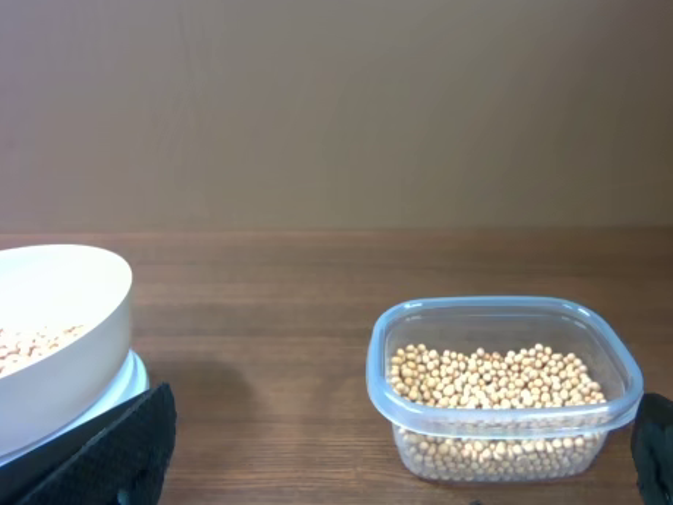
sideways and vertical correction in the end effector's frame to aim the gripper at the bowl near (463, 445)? Move the gripper 32 mm right and 142 mm down.
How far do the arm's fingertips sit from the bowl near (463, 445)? Around 189 mm to the bowl near (463, 445).
